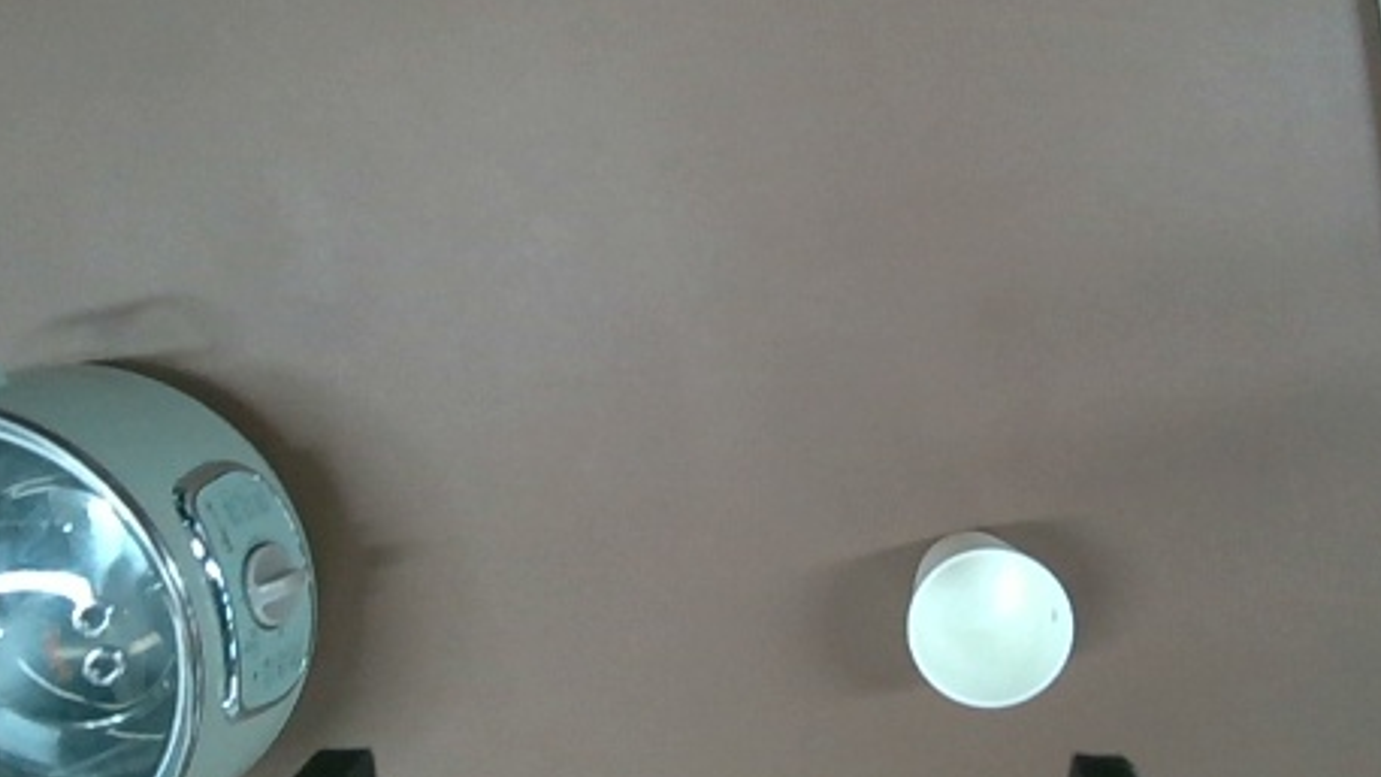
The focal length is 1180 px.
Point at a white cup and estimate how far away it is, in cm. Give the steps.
Position in the image: (989, 621)
Opposite edges: (989, 536), (989, 705)
Size in the image = 705 − 536 = 169 px
Physical size ≈ 7.9 cm
Depth = focal length × physical size / size in the image = 1180 × 7.9 / 169 = 55.2 cm
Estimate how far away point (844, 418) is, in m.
0.63
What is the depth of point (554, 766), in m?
0.65
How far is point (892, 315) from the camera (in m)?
0.62
